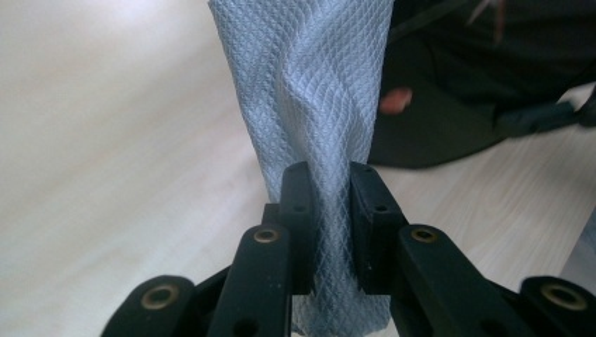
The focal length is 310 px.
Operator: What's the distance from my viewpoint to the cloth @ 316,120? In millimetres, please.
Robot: 89 mm
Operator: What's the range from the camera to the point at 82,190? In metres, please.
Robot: 0.220 m
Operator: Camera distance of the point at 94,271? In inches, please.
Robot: 8.0 in
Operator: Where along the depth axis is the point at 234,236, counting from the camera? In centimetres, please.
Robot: 22.3 cm
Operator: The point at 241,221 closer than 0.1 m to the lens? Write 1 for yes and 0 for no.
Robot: 0
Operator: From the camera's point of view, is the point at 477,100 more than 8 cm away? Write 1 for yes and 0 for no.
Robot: 1
